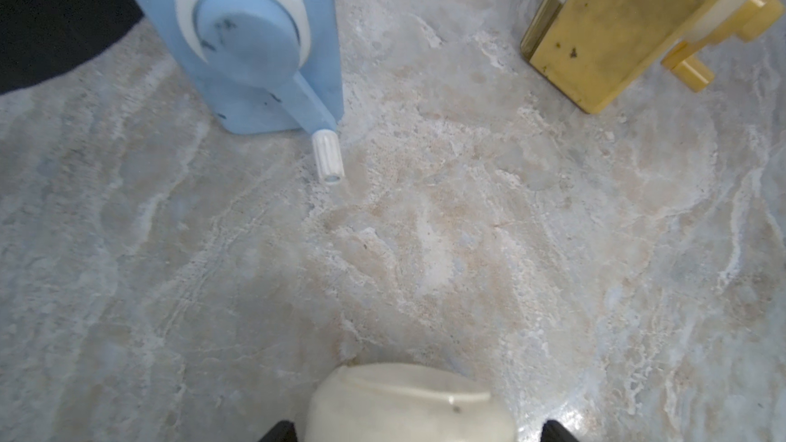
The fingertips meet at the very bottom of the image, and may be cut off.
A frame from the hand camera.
The distance between the lens and the yellow pencil sharpener @ (601, 31) is 147 mm.
Relative to the jaws, the side-to-side position of the yellow pencil sharpener @ (601, 31) is 89 mm right.
